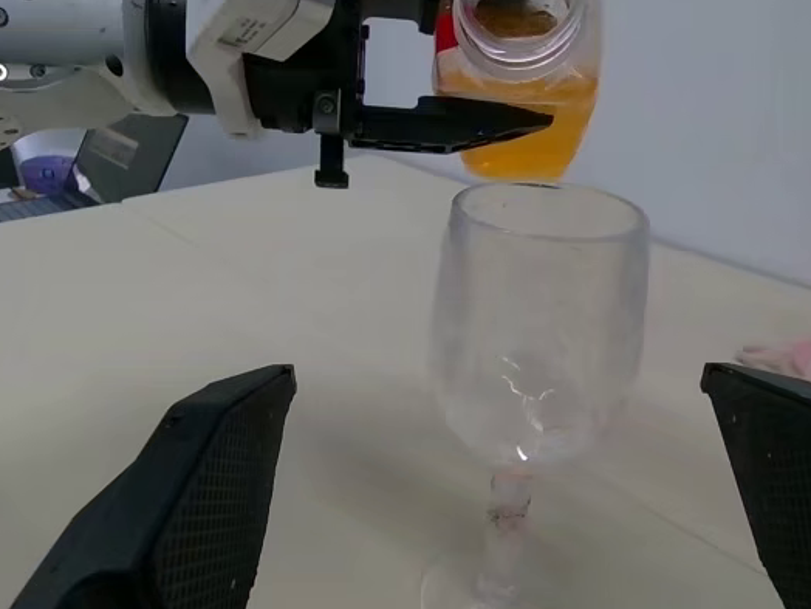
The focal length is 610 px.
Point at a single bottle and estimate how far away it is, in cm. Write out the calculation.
Pixel: (520, 64)
Opposite edges: (435, 67), (598, 67)
Apparent size = 598 − 435 = 163 px
Real size ≈ 5.2 cm
Depth = focal length × real size / apparent size = 610 × 5.2 / 163 = 19.5 cm
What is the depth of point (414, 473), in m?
0.32
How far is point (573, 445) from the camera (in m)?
0.19
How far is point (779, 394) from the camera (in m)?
0.08
